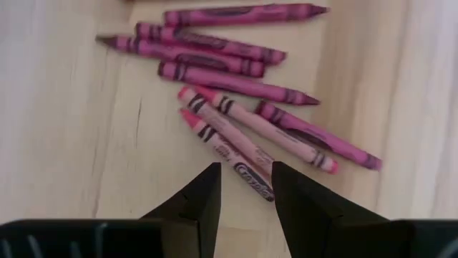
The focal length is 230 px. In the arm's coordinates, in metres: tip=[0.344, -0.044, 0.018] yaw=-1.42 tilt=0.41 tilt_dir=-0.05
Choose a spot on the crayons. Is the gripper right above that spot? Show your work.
Crayons: at (243, 114)
Where the gripper would land: (243, 165)
Offset right in the image: about 0.000 m
Offset up in the image: about 0.028 m
Image right, in the arm's axes = (cos(yaw), sin(yaw)) = (cos(-1.42), sin(-1.42)) = (0.150, -0.989)
Image up, in the arm's axes = (-sin(yaw), cos(yaw)) = (0.989, 0.150)
Move = offset right * image right + offset up * image up = 0.000 * (0.150, -0.989) + 0.028 * (0.989, 0.150) = (0.028, 0.004) m
New position = tip + move = (0.344, -0.044) + (0.028, 0.004) = (0.372, -0.040) m
Distance to move = sqrt(0.028^2 + 0.004^2) = 0.028 m
Lined up (within 0.02 m)? 0.028 >= 0.02, so no
